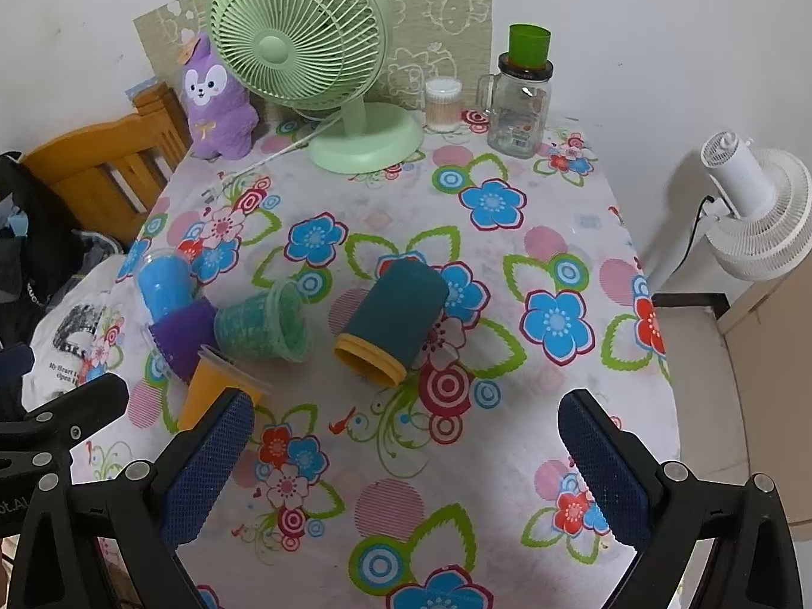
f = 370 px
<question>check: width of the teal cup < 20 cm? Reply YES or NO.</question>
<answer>YES</answer>
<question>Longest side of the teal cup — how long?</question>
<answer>12 cm</answer>
